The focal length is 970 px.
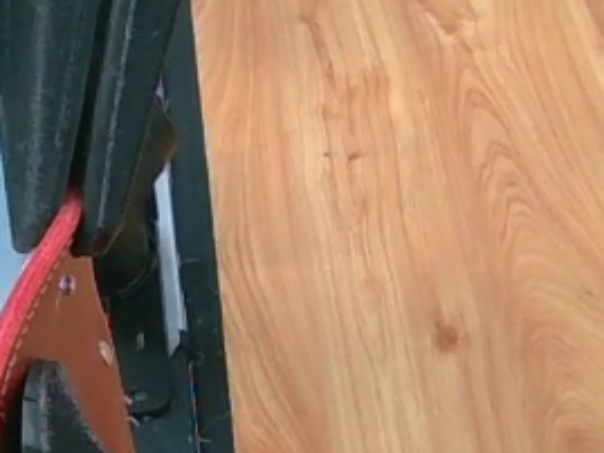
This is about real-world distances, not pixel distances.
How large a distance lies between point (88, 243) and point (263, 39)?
542 mm

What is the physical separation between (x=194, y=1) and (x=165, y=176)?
0.16 m

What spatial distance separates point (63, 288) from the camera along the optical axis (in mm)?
142

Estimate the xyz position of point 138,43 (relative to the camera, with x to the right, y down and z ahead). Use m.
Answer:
(-0.023, -0.026, 0.138)

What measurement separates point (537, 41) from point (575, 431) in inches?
10.20

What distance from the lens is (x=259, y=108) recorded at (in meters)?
0.64

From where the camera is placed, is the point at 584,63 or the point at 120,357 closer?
the point at 120,357

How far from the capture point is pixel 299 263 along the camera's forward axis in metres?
0.57

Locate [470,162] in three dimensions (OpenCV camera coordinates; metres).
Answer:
(0.092, -0.037, 0.605)

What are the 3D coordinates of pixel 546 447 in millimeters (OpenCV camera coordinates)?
(113, 107, 506)

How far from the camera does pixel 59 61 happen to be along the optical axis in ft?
0.44

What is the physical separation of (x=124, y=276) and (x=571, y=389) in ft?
0.76

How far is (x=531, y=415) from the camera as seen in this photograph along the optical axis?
51.5 centimetres

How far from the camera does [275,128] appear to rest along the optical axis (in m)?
0.62

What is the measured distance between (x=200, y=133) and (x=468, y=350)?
0.706ft

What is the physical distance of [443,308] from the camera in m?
0.55

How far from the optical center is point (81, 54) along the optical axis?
0.14 metres

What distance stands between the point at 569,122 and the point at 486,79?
55 mm

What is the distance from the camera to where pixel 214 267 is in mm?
572
